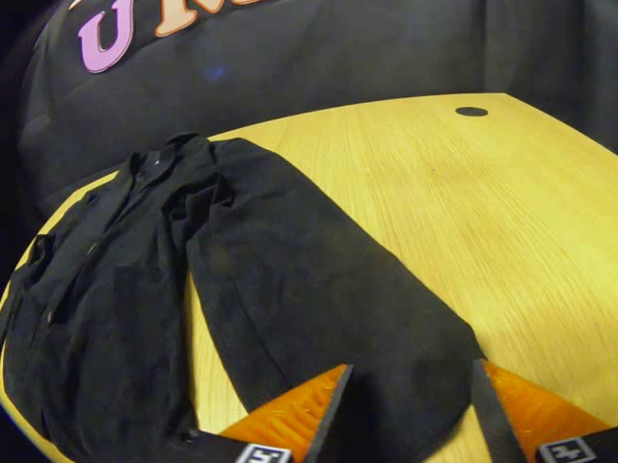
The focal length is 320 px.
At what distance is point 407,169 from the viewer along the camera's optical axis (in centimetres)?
30.3

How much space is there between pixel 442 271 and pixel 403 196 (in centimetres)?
10.1

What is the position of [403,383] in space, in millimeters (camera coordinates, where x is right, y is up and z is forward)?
(42, -83, 131)

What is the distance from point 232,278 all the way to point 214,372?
0.268 feet

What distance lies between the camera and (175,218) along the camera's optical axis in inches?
12.22

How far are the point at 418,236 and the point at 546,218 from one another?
0.107 meters

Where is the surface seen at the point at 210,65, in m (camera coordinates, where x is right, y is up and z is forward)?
(-0.274, 0.452, 0.652)

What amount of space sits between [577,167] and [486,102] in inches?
11.87

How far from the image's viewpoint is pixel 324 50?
596mm

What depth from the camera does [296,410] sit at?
0.337 ft

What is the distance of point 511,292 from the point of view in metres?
0.156

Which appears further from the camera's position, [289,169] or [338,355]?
[289,169]

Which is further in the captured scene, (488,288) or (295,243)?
(295,243)

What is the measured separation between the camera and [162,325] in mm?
209

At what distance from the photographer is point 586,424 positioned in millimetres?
52

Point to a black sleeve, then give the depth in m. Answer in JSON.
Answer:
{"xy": [335, 313], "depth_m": 0.183}

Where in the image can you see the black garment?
[94, 305]

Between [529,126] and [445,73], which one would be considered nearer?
[529,126]

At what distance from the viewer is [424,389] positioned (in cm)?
12.5
